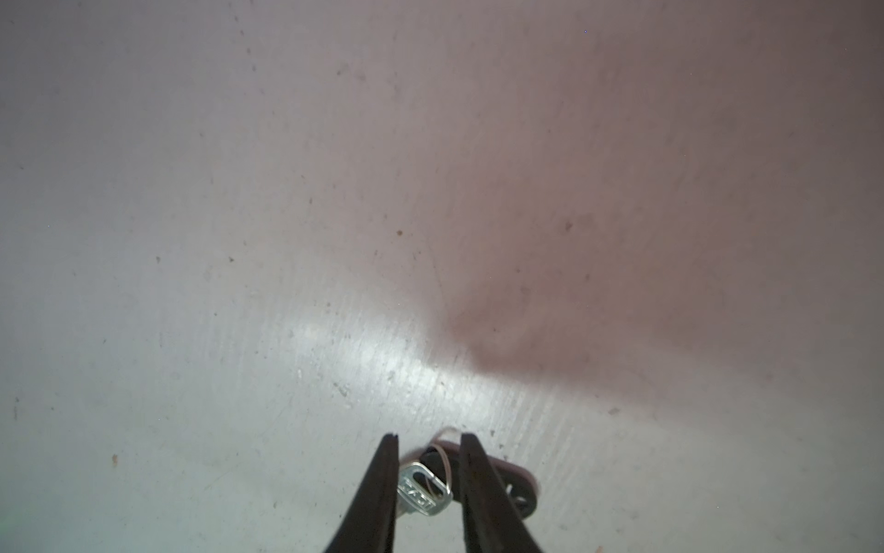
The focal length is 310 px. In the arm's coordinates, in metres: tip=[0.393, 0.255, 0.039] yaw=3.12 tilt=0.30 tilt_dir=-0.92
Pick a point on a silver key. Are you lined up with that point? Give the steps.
Silver key: at (419, 500)
Going straight down, the gripper lands at: (442, 399)
Gap right in the picture: about -0.009 m
Gap up in the picture: about -0.048 m
Picture right, in the arm's axes = (cos(yaw), sin(yaw)) = (cos(3.12), sin(3.12)) = (-1.000, 0.022)
Picture up, in the arm's axes = (-sin(yaw), cos(yaw)) = (-0.022, -1.000)
Move = gap right * picture right + gap up * picture up = -0.009 * (-1.000, 0.022) + (-0.048) * (-0.022, -1.000) = (0.010, 0.048) m
New position = tip + move = (0.393, 0.255) + (0.010, 0.048) = (0.403, 0.303) m
Distance to move = sqrt(0.010^2 + 0.048^2) = 0.049 m
Lined up (within 0.02 m)? 0.049 >= 0.02, so no
